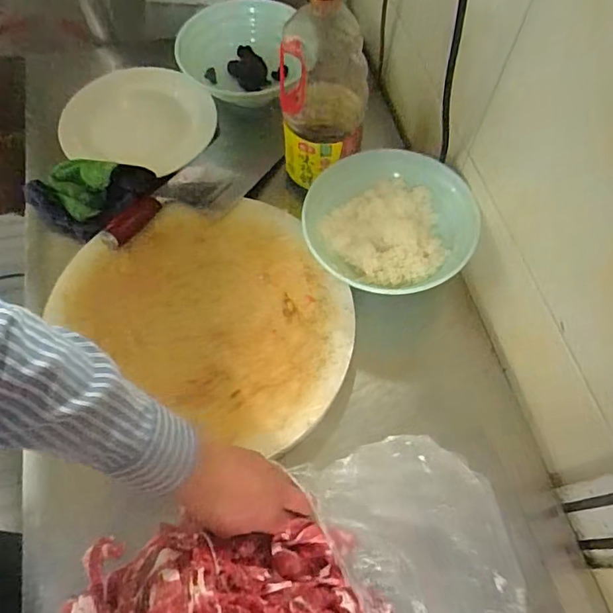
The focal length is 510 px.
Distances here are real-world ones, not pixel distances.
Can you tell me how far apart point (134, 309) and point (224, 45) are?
1.672 feet

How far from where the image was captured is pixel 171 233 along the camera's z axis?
70.0 centimetres

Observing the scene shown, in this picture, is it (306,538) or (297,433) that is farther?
(297,433)

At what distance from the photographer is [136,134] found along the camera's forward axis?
811 mm

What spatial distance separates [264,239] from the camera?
0.698 meters

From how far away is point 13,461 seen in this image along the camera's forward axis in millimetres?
1336

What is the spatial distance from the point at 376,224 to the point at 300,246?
0.352 feet

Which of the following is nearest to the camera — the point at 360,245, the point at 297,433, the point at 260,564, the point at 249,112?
the point at 260,564

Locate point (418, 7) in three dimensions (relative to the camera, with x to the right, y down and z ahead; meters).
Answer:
(0.167, -0.448, 0.761)

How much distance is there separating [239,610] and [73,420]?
0.758ft

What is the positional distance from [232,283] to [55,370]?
325 millimetres

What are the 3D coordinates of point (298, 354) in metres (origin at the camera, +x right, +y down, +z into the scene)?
(-0.009, 0.059, 0.626)

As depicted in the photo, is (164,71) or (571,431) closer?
(571,431)

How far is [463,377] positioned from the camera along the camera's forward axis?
2.275ft

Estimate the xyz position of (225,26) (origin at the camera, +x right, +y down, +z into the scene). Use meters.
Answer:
(-0.136, -0.469, 0.852)

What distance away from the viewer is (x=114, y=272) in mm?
661

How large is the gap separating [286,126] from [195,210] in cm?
17.2

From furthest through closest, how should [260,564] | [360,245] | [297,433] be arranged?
1. [360,245]
2. [297,433]
3. [260,564]

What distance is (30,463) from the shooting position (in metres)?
0.567

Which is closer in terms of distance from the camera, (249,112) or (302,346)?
(302,346)

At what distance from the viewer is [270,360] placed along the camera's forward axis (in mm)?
622

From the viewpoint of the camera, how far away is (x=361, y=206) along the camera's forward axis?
0.705 metres

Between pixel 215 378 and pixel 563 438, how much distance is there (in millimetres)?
421
